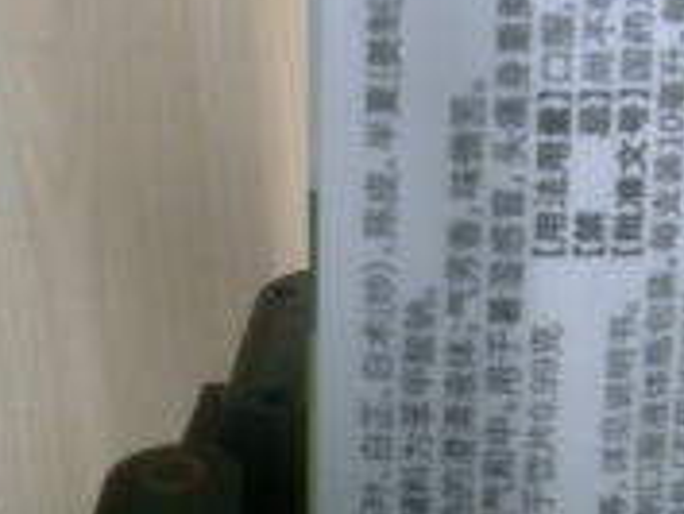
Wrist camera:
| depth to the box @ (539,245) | 6.1 centimetres |
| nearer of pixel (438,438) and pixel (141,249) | pixel (438,438) |
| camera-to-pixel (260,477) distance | 8.0 centimetres |
